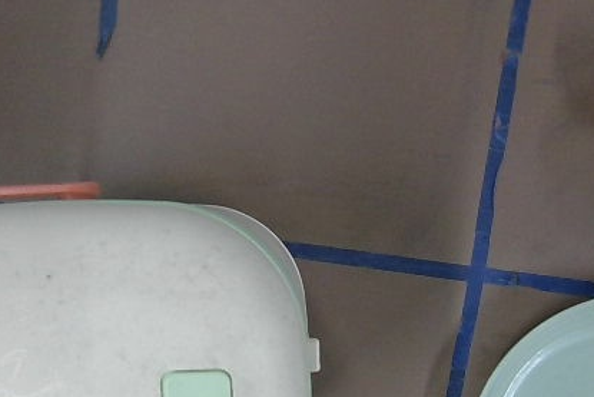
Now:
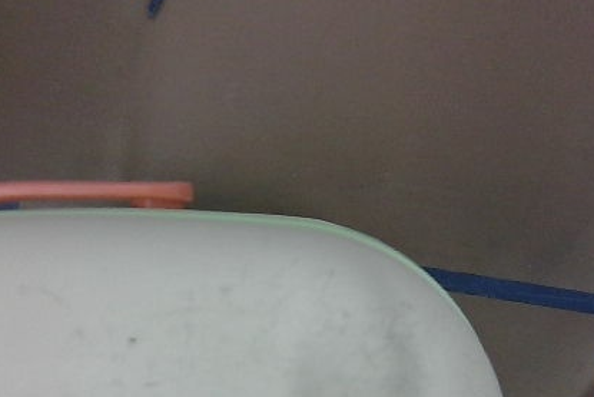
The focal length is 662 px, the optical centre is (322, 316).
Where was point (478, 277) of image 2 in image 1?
[358, 252]
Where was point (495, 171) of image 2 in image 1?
[366, 169]
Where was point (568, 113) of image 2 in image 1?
[420, 124]
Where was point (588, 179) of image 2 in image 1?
[439, 174]
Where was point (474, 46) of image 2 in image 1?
[345, 74]
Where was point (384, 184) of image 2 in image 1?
[281, 181]
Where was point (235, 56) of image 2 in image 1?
[163, 87]
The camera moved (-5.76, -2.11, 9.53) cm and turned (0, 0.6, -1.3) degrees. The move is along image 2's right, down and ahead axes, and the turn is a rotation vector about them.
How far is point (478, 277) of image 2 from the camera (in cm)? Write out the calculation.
Match in image 1: (358, 252)
Lens distortion: small
Corrected for the turn = (358, 252) rotated by (0, -0.6, 1.3) degrees = (352, 253)
Shift in x = 352 - 478 = -126 px
Pixels from centre = 352 - 322 = 30 px
Depth = (focal length × move right - pixels from centre × move ahead) / shift = (662 × (-5.76) - 30 × 9.53) / (-126) = (-3813.12 - 285.9) / (-126) = -4099.02 / (-126) = 32.5 cm
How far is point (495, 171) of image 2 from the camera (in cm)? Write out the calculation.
Match in image 1: (366, 169)
Lens distortion: small
Corrected for the turn = (366, 169) rotated by (0, -0.6, 1.3) degrees = (362, 170)
Shift in x = 362 - 495 = -133 px
Pixels from centre = 362 - 322 = 40 px
Depth = (focal length × move right - pixels from centre × move ahead) / shift = (662 × (-5.76) - 40 × 9.53) / (-133) = (-3813.12 - 381.2) / (-133) = -4194.32 / (-133) = 31.5 cm
